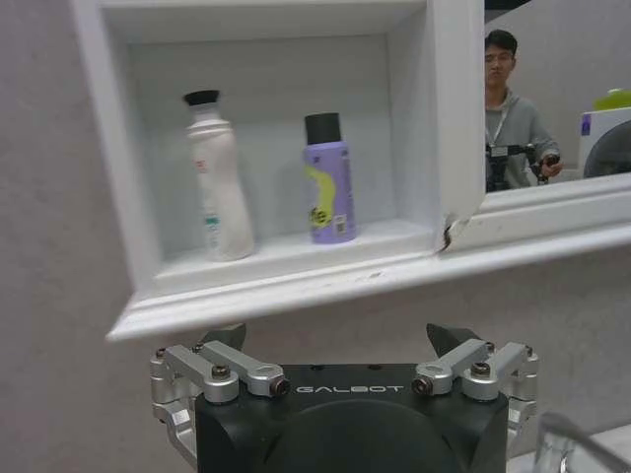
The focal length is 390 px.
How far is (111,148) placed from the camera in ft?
1.018

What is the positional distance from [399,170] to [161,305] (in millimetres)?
292

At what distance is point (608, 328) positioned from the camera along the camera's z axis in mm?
614

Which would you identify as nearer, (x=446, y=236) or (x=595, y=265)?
(x=446, y=236)

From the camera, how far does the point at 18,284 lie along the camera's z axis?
15.28 inches

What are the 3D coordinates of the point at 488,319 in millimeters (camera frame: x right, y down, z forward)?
(241, 110, 545)

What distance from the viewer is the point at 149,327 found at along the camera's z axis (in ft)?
1.029

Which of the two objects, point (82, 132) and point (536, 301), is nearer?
point (82, 132)

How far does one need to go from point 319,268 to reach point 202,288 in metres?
0.110

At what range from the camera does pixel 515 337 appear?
0.562 m

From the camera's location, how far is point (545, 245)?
423mm

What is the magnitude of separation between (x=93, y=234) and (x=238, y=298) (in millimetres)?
182

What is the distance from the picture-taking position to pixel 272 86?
1.405 feet

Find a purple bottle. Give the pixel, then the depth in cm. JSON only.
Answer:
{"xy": [327, 181], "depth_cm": 38.3}

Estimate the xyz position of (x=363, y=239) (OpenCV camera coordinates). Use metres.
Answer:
(0.047, -0.002, 0.396)

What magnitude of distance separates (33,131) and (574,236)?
57.9 centimetres

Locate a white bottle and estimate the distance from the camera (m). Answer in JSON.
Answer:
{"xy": [219, 181], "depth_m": 0.358}

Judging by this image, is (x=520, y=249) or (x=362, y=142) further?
(x=362, y=142)

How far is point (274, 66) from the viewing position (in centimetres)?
42.3
